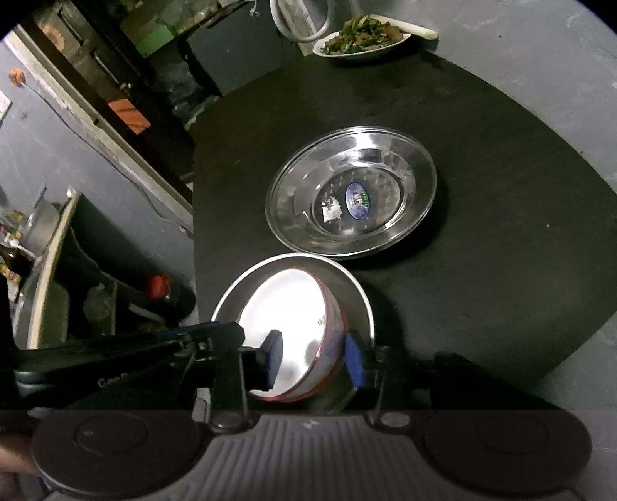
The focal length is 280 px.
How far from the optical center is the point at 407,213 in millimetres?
224

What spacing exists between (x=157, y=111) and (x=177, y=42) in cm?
57.0

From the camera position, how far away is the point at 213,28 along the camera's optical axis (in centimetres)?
79.6

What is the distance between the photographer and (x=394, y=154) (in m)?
0.265

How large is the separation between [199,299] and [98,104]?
0.921 metres

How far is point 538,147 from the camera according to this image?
0.764ft

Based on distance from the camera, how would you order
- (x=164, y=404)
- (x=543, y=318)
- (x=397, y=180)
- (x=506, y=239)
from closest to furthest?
(x=164, y=404)
(x=543, y=318)
(x=506, y=239)
(x=397, y=180)

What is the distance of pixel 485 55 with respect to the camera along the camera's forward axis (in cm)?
27.5

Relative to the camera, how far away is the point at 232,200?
35.8cm

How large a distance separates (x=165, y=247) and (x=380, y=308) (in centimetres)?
120.7

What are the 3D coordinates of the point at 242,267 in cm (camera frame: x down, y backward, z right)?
(0.2, -29.8, -7.4)

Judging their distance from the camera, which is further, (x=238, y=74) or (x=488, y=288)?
(x=238, y=74)

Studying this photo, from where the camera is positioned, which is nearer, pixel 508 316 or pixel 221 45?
pixel 508 316

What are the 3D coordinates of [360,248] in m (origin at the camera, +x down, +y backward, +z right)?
(-0.013, -0.220, 0.037)

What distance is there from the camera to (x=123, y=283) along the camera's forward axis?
1072mm

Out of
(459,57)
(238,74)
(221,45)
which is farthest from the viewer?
(238,74)

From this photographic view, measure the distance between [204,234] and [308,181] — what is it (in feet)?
0.493

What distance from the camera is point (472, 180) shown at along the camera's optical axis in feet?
0.811

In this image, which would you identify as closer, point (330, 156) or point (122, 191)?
point (330, 156)

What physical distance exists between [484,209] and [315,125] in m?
0.258

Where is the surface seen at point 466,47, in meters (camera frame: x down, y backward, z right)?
(-0.341, -0.300, 0.240)

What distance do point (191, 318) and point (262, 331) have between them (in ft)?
4.099

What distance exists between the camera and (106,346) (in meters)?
0.101
